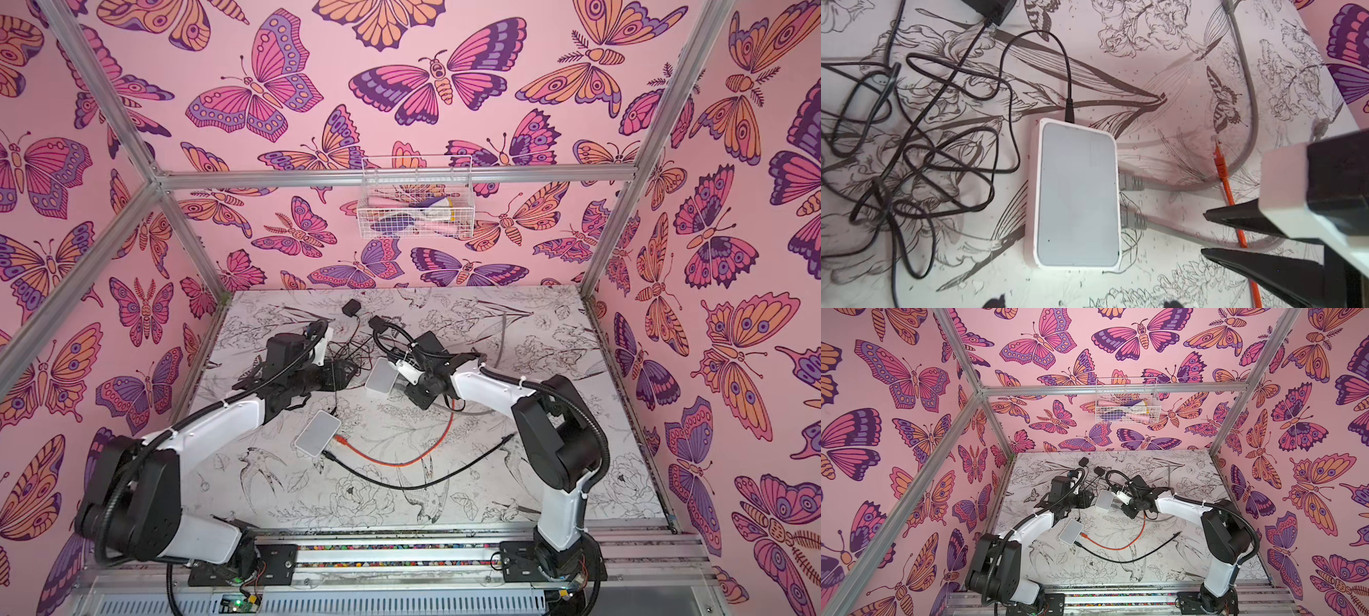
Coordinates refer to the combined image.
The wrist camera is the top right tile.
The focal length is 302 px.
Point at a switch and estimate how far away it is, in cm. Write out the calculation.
Position in the image: (1075, 195)
Endpoints: (1072, 270), (1077, 125)
Apparent span = sqrt((1077 - 1072)**2 + (270 - 125)**2) = 145 px
Actual span ~ 10.3 cm
Depth = focal length * actual span / apparent span = 302 * 10.3 / 145 = 21.5 cm
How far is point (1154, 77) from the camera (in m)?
0.342
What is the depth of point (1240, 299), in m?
0.293
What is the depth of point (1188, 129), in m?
0.340
